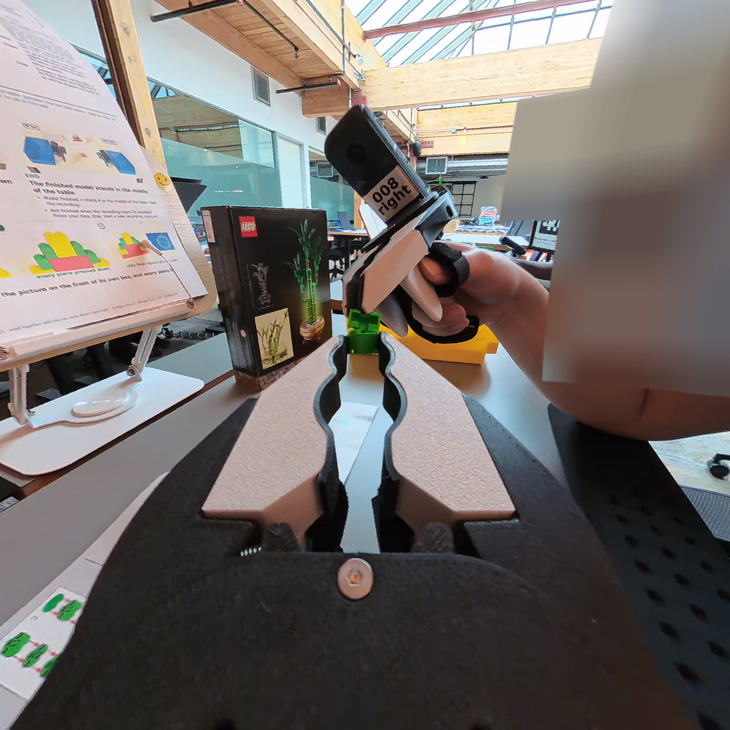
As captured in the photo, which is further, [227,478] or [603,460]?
[603,460]

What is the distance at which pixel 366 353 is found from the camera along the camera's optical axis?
142mm

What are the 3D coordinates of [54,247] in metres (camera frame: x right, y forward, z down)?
(-0.323, 0.318, -0.122)

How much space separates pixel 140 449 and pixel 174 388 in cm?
14.3

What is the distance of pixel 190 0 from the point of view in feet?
11.305

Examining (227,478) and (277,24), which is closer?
(227,478)

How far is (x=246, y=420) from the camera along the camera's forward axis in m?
0.087

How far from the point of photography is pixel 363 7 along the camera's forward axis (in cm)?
472.5

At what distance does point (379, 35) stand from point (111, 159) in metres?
6.660

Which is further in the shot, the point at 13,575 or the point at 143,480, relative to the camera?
the point at 143,480

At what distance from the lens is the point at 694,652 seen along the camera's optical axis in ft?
0.598

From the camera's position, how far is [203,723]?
37 mm

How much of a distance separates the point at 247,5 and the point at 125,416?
19.377ft

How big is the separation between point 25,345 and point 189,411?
7.38 inches

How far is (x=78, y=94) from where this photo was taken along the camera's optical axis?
14.06 inches

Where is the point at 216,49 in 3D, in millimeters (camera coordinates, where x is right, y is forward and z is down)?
(-2084, 4310, -4444)

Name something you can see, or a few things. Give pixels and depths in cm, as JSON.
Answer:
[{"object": "white stand", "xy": [145, 403], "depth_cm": 44.3}]

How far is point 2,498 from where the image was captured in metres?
0.296
